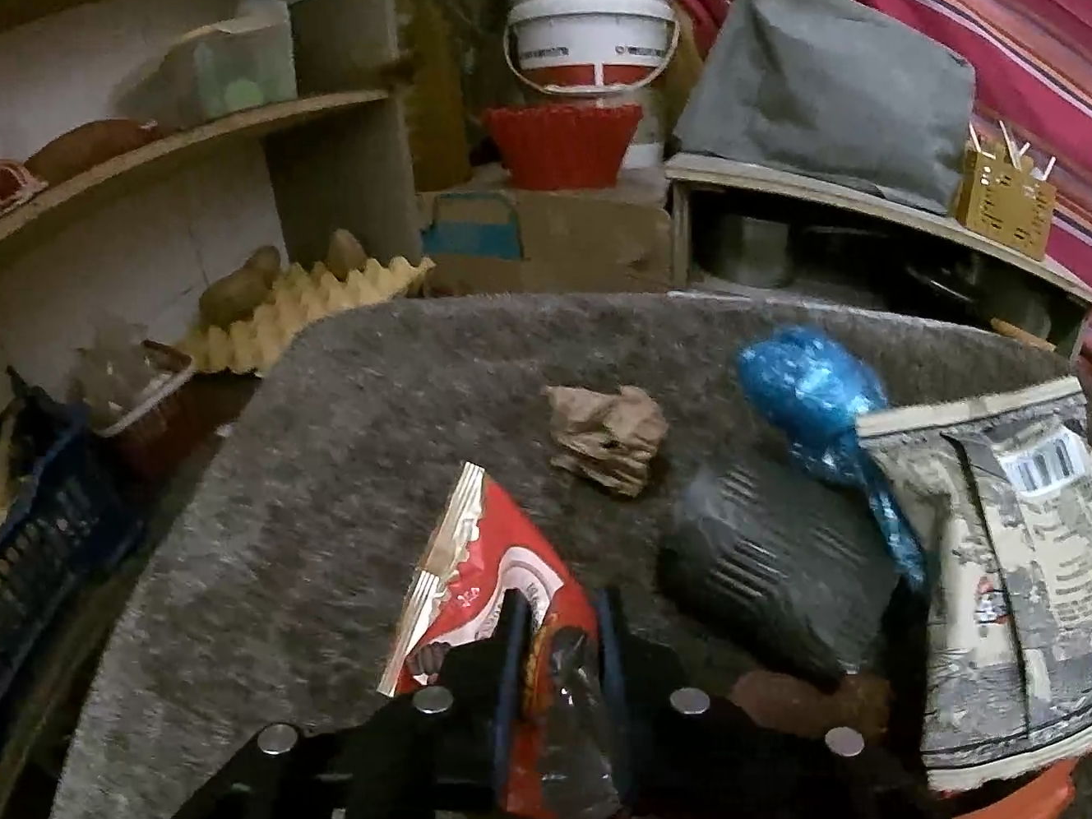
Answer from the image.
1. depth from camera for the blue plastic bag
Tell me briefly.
The depth is 6.5 inches.
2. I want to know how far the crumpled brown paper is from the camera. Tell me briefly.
The depth is 7.9 inches.
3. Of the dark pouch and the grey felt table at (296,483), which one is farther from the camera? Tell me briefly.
The grey felt table is deeper.
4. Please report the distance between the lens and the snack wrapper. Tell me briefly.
I'd estimate 5.2 inches.
